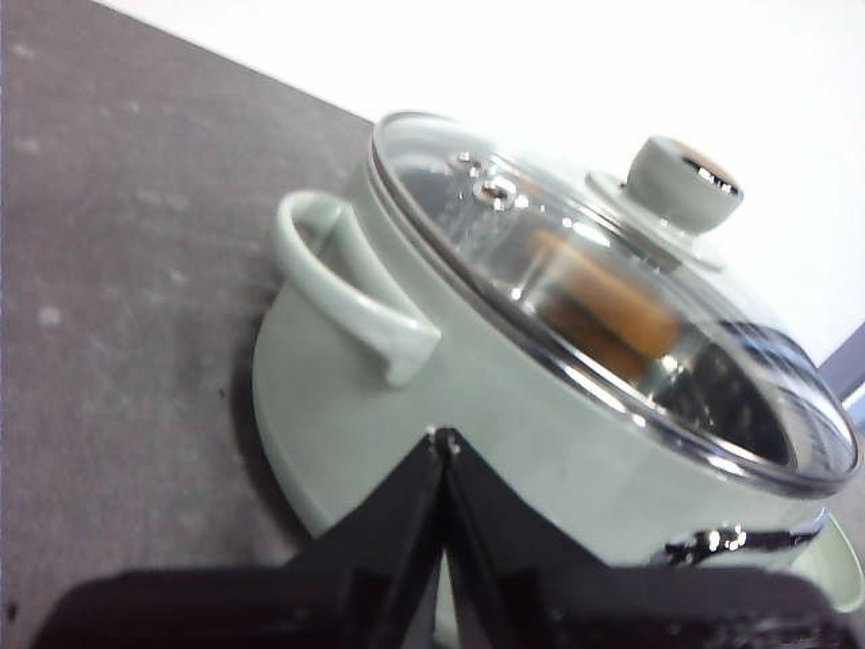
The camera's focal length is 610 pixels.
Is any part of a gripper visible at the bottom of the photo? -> Yes, it is.
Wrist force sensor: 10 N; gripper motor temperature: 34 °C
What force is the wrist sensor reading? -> The wrist force sensor reads 10 N.
Is the fingertip distance to the steamer seen at (473, 406) shorter than 3 centimeters? -> No.
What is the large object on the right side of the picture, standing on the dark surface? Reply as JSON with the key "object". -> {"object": "cooking pot"}
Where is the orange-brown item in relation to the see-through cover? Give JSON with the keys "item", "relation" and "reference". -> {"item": "orange-brown item", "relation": "under", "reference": "see-through cover"}
